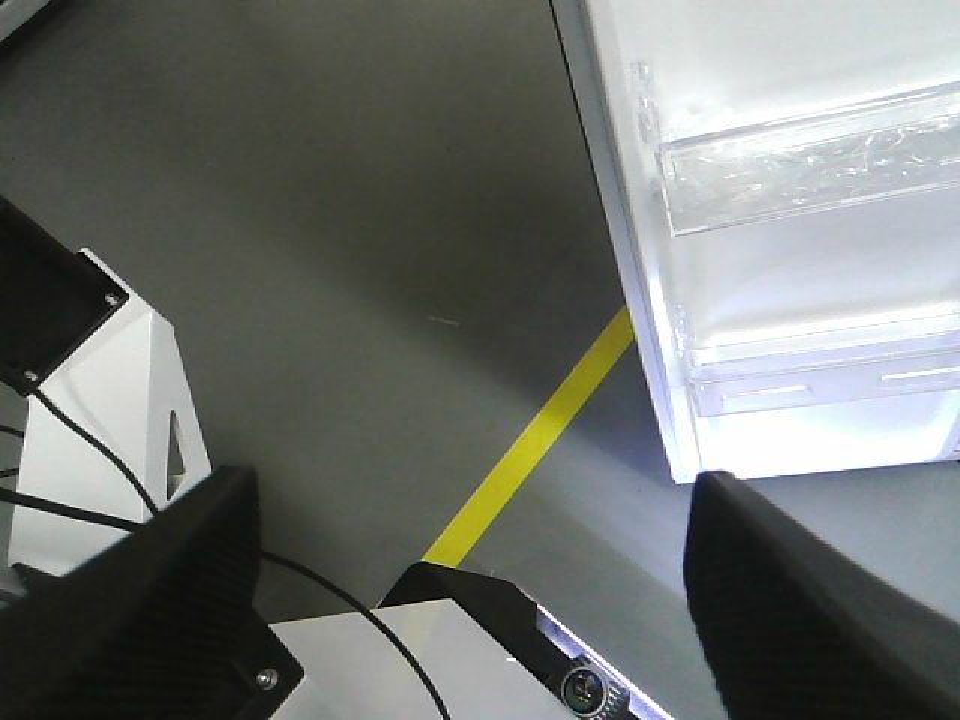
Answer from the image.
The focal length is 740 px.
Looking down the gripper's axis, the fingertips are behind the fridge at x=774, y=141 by 40.0 centimetres.
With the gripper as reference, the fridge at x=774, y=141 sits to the right.
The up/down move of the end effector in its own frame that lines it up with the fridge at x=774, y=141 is 1.3 centimetres up.
